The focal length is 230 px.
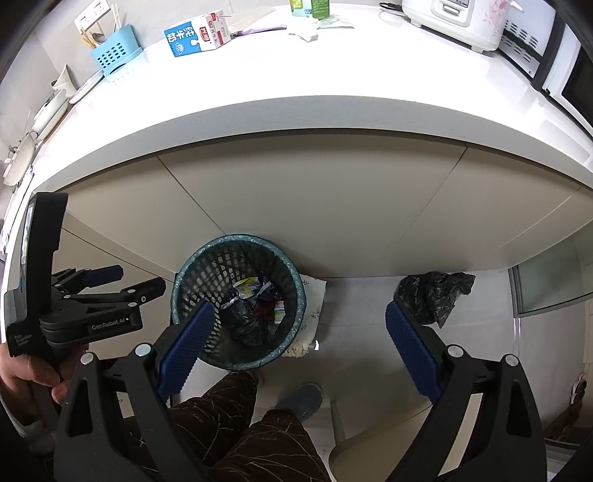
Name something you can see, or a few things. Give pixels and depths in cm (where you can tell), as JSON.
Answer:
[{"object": "bench", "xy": [296, 92], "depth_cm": 15.9}, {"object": "blue milk carton", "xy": [196, 35]}, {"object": "black bag", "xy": [432, 296], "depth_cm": 72.0}]

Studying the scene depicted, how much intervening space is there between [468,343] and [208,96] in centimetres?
119.0

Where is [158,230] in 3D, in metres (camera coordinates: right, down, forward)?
(-0.343, -0.026, 0.466)

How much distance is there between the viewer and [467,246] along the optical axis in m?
0.523

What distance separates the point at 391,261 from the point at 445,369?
0.633 meters

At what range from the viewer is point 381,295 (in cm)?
89.3

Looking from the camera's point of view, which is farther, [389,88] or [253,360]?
[253,360]

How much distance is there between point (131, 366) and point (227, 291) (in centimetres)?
58.1

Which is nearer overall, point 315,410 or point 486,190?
point 486,190

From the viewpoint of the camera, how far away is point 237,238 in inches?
18.62

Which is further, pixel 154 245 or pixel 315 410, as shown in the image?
pixel 315 410

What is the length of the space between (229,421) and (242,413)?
3.55 inches

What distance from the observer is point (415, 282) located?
828 mm

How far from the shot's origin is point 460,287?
2.524 ft

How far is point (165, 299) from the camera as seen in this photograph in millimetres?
814

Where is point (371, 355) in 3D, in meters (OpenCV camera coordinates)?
(0.281, 0.458, 0.816)

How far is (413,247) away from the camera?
0.541 m

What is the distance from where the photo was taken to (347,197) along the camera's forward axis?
335 mm
